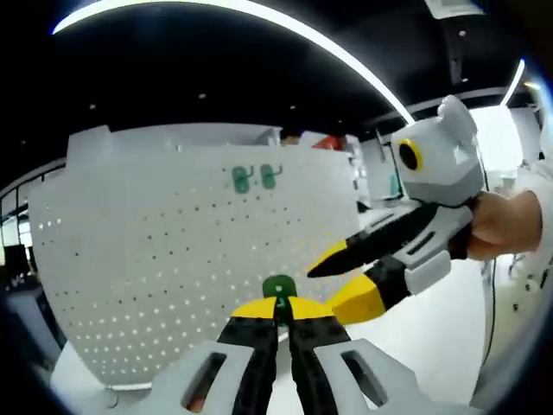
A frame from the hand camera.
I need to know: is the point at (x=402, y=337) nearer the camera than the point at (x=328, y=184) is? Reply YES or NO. YES.
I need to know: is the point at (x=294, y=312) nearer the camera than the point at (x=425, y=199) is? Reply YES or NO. YES.
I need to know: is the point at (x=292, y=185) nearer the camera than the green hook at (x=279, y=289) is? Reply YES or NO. NO.
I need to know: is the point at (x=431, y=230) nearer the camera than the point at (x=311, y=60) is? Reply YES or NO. YES.
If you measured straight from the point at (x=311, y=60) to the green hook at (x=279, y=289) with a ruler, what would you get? It comes to 282.9 cm.
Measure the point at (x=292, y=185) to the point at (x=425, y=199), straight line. Straight line: 25.0 cm.
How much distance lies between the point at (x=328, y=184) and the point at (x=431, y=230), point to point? Around 32.3 cm.
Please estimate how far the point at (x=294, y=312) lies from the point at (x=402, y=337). The distance is about 30.3 cm.
